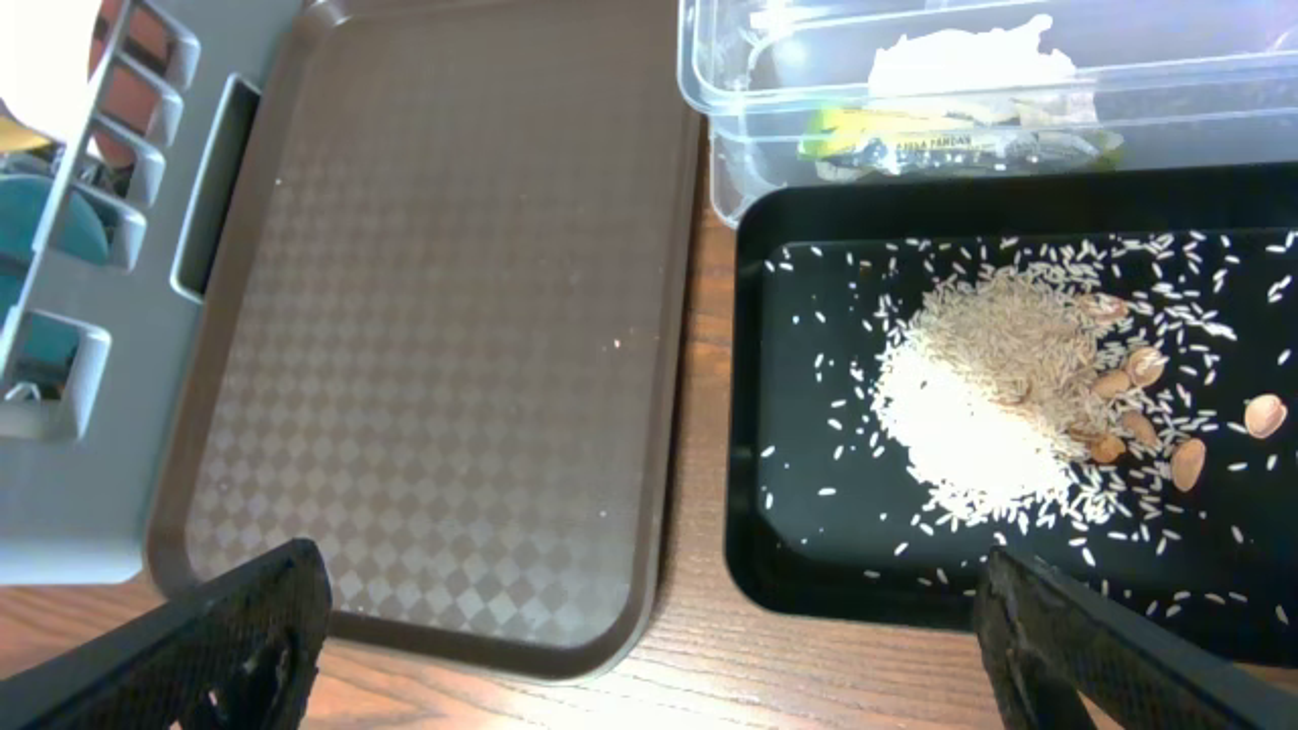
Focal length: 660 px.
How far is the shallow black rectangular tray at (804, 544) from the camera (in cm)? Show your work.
True size ≈ 20.9 cm
Opposite edges: (733, 414), (1240, 414)
Size in the image = 1240 − 733 = 507 px
Distance = focal length × true size / size in the image = 660 × 20.9 / 507 = 27.2 cm
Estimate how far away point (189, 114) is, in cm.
39.3
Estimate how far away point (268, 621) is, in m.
0.081
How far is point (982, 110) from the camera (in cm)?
25.1
